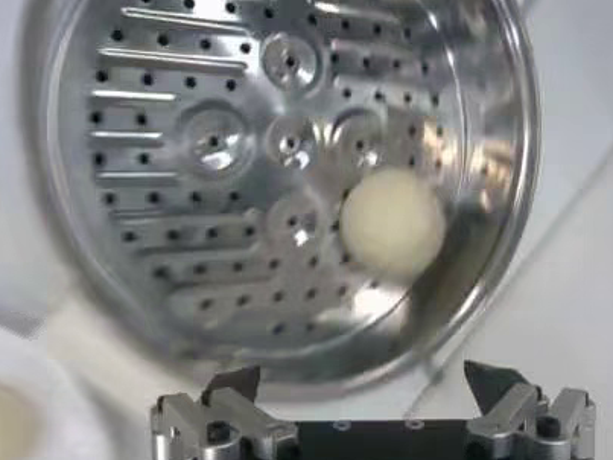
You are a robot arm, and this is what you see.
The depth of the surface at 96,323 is 0.258 m.
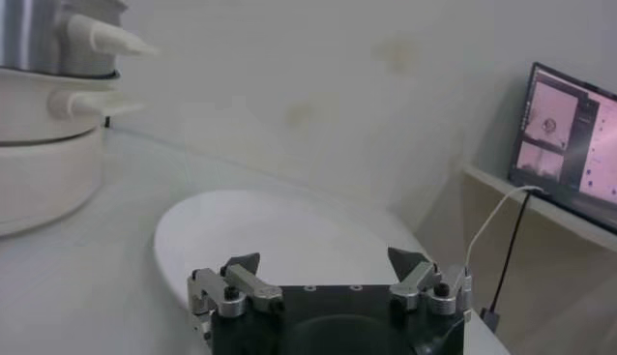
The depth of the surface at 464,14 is 0.653 m.
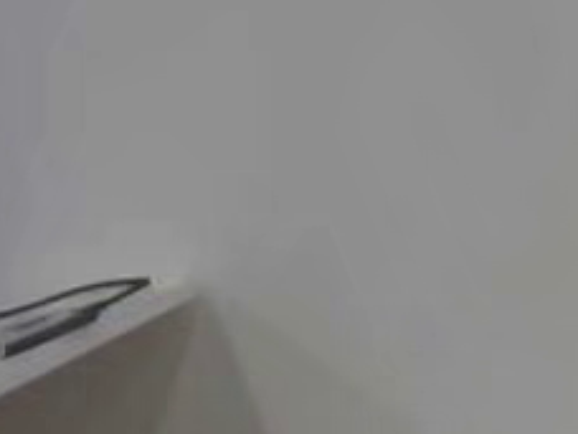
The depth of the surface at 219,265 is 0.723 m.
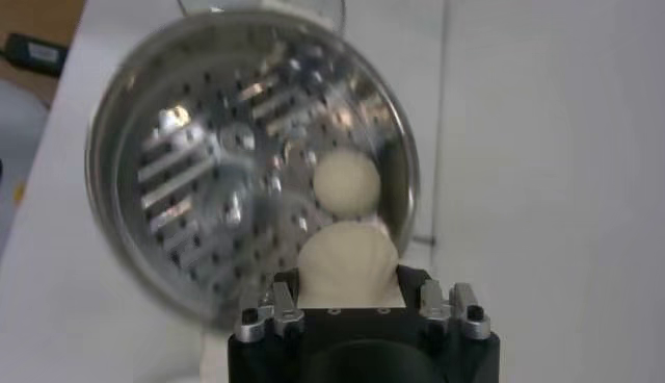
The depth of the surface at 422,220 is 0.615 m.
